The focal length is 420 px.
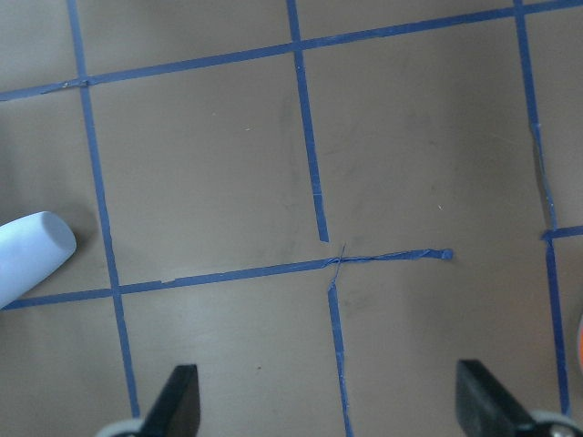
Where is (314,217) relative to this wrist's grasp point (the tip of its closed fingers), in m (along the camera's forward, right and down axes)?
(0.307, 0.012, -0.061)

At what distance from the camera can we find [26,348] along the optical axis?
19.52 inches

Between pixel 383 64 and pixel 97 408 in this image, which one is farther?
pixel 97 408

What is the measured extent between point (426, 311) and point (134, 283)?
0.330 meters

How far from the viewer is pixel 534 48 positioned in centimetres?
44.4

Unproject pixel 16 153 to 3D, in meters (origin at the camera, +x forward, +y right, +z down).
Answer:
(0.484, -0.317, -0.077)

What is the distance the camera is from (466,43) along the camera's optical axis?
1.468 ft

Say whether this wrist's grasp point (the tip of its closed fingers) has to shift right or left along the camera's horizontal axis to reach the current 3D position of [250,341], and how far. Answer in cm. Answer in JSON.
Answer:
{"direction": "left", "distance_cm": 5.9}

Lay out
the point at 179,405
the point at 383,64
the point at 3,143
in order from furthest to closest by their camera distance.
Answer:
1. the point at 3,143
2. the point at 383,64
3. the point at 179,405

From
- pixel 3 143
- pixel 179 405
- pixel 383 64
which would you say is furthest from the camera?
pixel 3 143

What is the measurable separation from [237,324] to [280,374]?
0.075 metres

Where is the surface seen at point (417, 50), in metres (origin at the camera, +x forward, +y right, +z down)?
(0.451, 0.133, -0.181)

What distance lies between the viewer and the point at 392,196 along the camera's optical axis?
18.15 inches

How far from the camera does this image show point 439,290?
18.24 inches

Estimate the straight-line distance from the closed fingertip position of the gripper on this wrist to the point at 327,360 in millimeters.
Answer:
331

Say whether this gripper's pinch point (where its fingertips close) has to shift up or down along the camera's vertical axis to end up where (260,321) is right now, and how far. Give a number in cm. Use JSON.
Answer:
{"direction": "down", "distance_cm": 5.7}

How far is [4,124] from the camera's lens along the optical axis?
48.3 centimetres

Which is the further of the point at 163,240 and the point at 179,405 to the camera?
the point at 163,240

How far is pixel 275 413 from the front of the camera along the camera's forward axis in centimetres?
48.2

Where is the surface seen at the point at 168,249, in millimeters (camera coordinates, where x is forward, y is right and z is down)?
(479, -141, 34)

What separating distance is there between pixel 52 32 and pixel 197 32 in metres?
0.166

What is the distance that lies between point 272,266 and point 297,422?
0.596 feet

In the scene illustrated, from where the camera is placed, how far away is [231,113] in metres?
0.466

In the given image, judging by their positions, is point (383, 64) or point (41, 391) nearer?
point (383, 64)

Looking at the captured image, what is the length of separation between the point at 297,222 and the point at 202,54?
0.697 ft

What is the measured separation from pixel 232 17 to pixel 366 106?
0.574 ft

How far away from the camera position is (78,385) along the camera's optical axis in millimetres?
494
